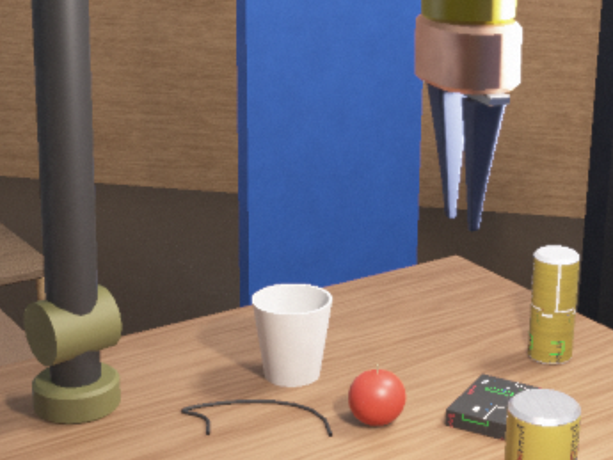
- Could you check if the spot at pixel (253,166) is closer to the camera than 120 cm? Reply YES or NO.
- NO.
- What's the distance between the box seen at (484,405) and the cup seen at (292,334)? Round it.
- About 22 cm.
- In this picture, how far from the camera is the cup seen at (292,334)? Round it.
- About 138 cm.
- Tell me how far into the scene the box seen at (484,405) sits, measured from the camera. Round it.
- About 132 cm.
- What's the distance from my viewpoint to the spot at pixel (71,247)? Round it.
- About 129 cm.
- The spot at pixel (549,253) is it farther from camera than the spot at pixel (393,71)? Reply YES or NO.
- NO.
- What depth does the camera see the spot at pixel (269,130) at? Round it.
- About 268 cm.
